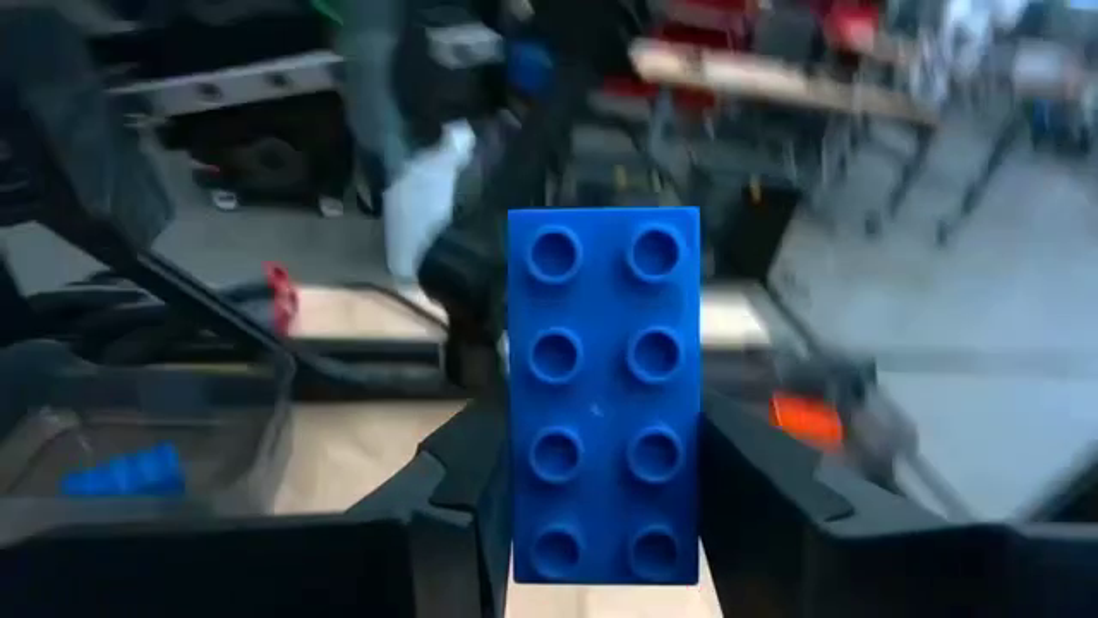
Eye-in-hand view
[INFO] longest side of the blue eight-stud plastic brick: 0.058 m
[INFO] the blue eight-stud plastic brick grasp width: 0.029 m
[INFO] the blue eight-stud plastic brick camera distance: 0.085 m
